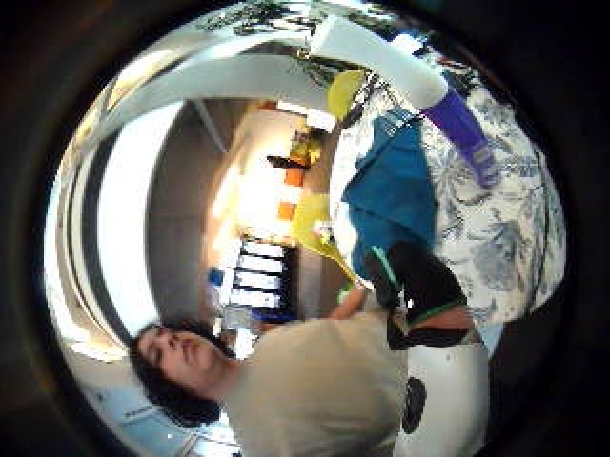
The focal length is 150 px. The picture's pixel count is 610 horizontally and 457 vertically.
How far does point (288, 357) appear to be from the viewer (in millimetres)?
260

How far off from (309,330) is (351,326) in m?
0.108

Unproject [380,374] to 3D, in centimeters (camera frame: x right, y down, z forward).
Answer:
(13.5, 20.3, 19.6)

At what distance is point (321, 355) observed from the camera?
0.255 m

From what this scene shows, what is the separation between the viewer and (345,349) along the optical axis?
0.863ft

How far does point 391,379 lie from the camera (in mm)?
184

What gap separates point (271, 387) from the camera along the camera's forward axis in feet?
0.644

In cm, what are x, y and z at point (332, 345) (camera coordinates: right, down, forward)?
(5.9, 18.2, 27.9)

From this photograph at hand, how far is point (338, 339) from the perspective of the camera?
0.297 meters

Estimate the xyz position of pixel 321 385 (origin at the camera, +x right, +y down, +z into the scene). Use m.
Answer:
(0.027, 0.207, 0.191)

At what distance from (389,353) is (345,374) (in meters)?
0.104

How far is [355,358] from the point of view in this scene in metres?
0.234

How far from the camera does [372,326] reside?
31.7cm

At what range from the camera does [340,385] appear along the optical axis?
0.612 ft
